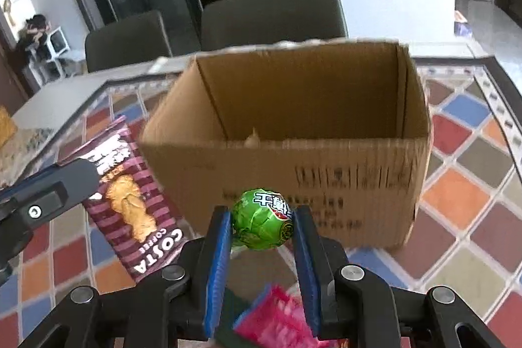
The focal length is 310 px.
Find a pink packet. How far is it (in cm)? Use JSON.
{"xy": [281, 327], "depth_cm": 21.8}
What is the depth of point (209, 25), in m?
0.761
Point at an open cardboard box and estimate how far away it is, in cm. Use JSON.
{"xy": [307, 148], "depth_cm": 19.6}
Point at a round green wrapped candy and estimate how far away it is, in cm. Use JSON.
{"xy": [262, 218], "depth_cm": 10.9}
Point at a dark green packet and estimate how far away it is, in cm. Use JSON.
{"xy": [236, 337], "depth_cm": 22.8}
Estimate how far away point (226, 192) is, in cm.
25.7
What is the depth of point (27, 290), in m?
0.305
